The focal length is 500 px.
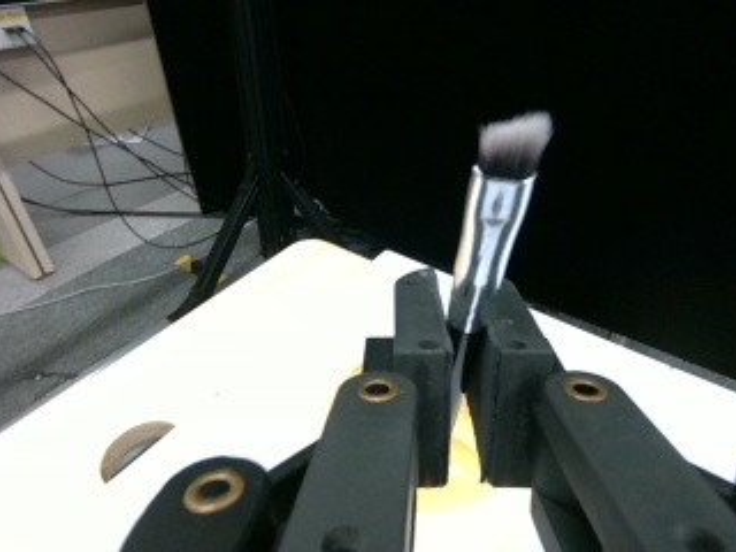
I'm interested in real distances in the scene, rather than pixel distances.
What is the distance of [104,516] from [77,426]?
0.09m

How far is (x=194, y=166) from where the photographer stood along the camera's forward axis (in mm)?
1429

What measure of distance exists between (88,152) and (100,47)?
0.93 m

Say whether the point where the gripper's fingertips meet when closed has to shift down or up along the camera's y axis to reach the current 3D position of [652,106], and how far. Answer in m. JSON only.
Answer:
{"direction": "up", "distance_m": 0.240}

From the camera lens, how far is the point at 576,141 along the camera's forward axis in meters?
0.74

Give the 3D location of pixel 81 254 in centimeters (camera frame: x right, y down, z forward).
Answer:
(-88.5, -6.8, 162.4)

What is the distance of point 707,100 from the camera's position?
607 millimetres

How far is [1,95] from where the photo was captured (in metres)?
1.28

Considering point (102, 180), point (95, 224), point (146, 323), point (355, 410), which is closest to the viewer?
point (355, 410)

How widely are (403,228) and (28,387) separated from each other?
3.105 feet

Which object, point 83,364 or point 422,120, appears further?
point 83,364

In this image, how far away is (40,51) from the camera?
127.9 cm

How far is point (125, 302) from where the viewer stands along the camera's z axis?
1.45 meters

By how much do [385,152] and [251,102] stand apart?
14.61 inches

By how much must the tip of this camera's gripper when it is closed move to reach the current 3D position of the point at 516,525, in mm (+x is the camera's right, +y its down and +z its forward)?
(60, 126, 147)

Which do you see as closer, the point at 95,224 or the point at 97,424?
the point at 97,424

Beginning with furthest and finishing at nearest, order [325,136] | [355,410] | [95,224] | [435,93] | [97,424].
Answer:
[95,224]
[325,136]
[435,93]
[97,424]
[355,410]

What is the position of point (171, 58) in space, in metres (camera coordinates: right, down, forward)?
(-0.460, -0.512, 1.212)

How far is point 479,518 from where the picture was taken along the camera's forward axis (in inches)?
10.24

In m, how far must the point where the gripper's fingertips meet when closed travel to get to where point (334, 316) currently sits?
0.29

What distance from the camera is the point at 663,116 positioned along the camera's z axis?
0.65m

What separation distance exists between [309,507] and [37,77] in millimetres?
1579

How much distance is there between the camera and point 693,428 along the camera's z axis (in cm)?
30.8

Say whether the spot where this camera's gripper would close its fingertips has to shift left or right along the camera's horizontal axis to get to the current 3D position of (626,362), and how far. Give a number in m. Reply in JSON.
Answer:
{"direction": "right", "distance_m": 0.172}

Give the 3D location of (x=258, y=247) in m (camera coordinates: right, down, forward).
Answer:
(-0.365, -0.097, 1.727)

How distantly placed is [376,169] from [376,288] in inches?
27.62
